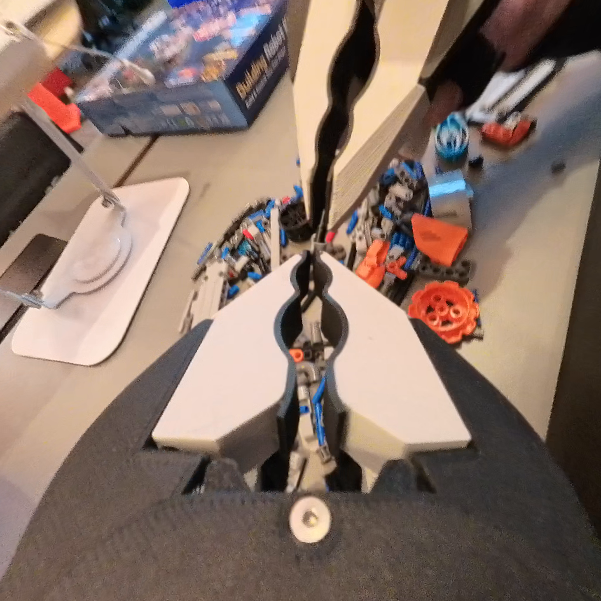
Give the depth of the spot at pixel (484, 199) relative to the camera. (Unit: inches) Around 9.1 in.
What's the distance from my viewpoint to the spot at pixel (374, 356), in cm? Around 8.2 cm.
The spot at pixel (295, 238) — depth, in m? Around 0.277 m.
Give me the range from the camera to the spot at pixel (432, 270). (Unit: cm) Around 21.6 cm.
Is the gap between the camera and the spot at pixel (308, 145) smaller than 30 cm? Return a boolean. True
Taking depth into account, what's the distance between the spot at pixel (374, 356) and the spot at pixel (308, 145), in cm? Around 10.3 cm.
